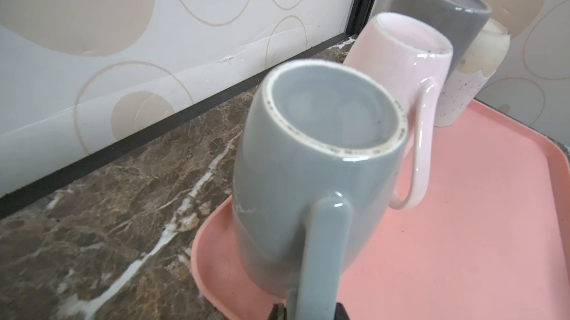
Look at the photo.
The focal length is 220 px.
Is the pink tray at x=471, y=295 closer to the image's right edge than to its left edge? Yes.
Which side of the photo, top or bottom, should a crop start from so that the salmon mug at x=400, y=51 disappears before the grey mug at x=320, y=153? Top.
